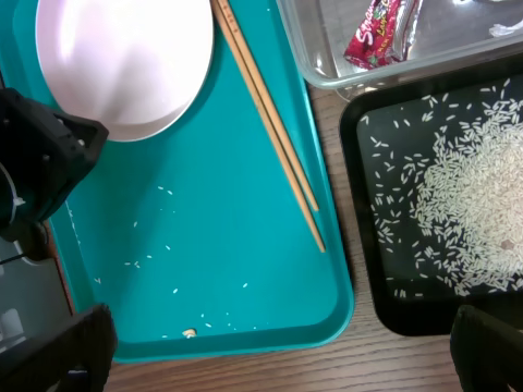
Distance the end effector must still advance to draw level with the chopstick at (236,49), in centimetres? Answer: About 25.5 cm.
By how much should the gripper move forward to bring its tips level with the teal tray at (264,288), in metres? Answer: It's 0.196 m.
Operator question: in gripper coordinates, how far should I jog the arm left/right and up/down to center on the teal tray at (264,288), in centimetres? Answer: Move 1.7 cm to the left and 14.8 cm down.
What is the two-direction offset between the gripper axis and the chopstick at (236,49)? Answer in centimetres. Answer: The alignment correction needed for the chopstick at (236,49) in the end effector's frame is 4.0 cm to the left and 5.9 cm up.
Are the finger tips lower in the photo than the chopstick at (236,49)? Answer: Yes.
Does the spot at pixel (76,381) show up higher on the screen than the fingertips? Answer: No.
